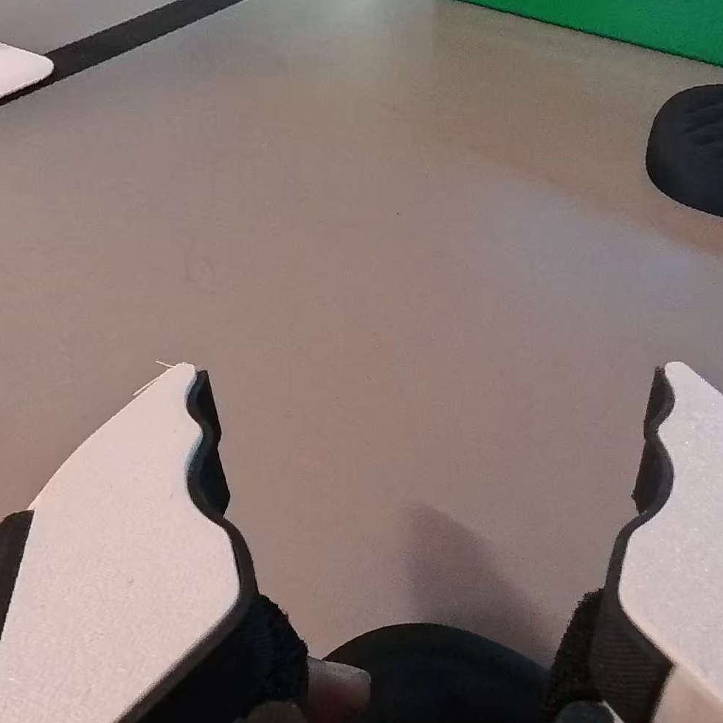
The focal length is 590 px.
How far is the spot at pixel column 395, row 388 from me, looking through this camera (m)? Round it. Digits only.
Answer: 0.24
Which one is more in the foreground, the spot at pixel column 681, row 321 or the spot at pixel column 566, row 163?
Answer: spot at pixel column 681, row 321
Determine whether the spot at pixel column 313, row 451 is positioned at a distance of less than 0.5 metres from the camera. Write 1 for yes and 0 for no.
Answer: 1
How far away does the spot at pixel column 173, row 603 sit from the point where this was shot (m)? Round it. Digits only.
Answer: 0.07
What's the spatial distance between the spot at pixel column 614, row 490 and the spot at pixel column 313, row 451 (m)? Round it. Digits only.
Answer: 0.11
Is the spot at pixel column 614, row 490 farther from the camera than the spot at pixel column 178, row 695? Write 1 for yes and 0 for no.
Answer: 1
